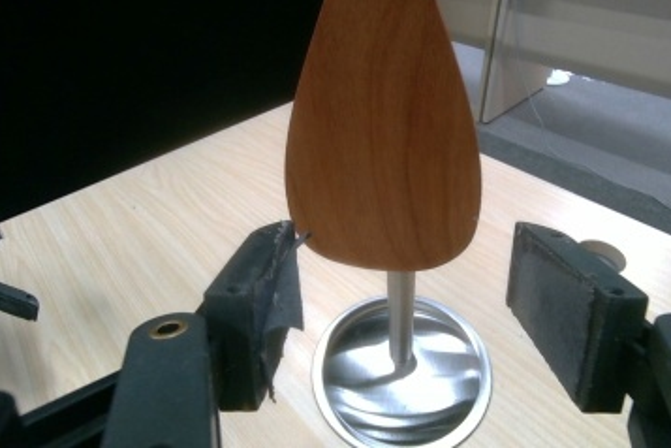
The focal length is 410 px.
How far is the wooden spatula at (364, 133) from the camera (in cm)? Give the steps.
Real size ≈ 6.3 cm
Opposite edges: (290, 133), (472, 133)
Size in pixels = 472 - 290 = 182 px
Distance from the camera = focal length · real size / size in pixels = 410 · 6.3 / 182 = 14.2 cm
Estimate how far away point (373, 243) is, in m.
0.17
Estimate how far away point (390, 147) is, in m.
0.14
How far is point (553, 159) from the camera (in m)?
1.78
